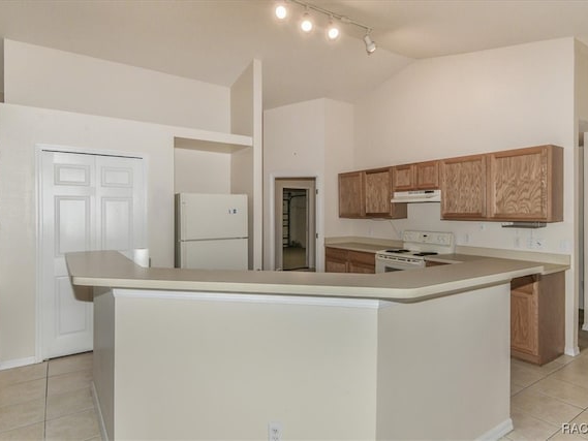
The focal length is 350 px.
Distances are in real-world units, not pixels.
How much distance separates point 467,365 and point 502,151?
246 centimetres

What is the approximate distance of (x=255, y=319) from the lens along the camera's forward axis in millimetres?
1698

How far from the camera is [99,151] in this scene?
11.7 ft

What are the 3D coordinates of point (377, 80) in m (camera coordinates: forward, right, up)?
(5.00, 1.19, 2.00)

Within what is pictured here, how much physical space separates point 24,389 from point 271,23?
381cm

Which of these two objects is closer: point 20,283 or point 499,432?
point 499,432

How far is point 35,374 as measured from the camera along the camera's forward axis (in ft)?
10.2

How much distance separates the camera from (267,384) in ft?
5.54

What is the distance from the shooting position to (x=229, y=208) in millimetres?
4064

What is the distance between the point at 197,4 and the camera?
10.3 ft

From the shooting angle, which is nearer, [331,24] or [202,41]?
[331,24]

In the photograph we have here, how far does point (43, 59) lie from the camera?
3.70m

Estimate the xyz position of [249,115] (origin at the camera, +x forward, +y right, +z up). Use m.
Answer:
(4.31, -0.53, 1.27)

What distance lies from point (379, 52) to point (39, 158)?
12.5 feet

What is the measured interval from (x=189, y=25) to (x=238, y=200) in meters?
1.82

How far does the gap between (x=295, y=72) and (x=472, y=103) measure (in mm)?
2185

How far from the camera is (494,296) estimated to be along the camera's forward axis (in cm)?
208

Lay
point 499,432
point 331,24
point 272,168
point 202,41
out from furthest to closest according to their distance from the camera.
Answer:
point 272,168, point 202,41, point 331,24, point 499,432

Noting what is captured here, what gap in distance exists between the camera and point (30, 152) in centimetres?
326

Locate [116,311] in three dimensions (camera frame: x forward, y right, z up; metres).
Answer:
(1.78, -0.87, -0.45)

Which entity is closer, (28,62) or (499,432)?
(499,432)

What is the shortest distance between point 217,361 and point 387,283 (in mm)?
897

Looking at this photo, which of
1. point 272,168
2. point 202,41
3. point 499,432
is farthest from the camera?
point 272,168
